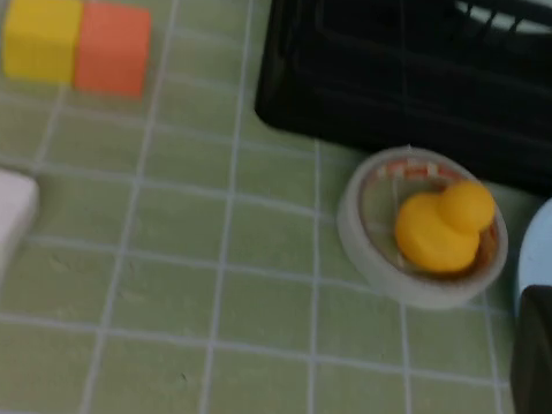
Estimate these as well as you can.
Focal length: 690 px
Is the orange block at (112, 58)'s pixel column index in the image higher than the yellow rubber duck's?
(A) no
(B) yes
A
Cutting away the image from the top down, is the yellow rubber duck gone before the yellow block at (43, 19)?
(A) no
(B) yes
A
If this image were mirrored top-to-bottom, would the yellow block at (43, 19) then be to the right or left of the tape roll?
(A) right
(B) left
B
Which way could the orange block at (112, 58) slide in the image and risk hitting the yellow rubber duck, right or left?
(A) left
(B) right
B
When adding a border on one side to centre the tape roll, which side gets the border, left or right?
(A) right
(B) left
A
